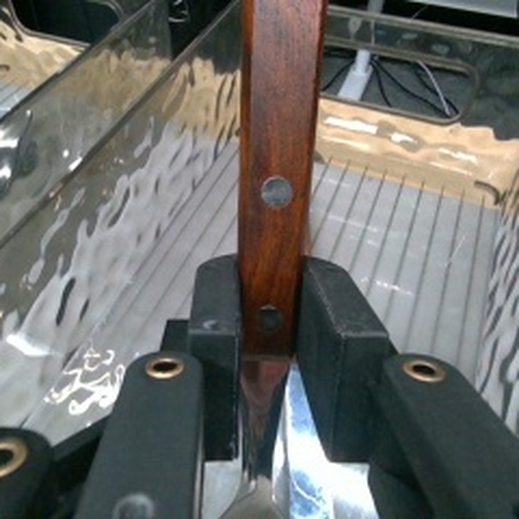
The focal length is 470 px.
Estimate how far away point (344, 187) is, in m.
0.250
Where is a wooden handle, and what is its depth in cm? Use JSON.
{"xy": [282, 22], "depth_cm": 7.2}
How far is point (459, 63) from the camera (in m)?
0.210
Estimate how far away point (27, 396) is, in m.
0.168
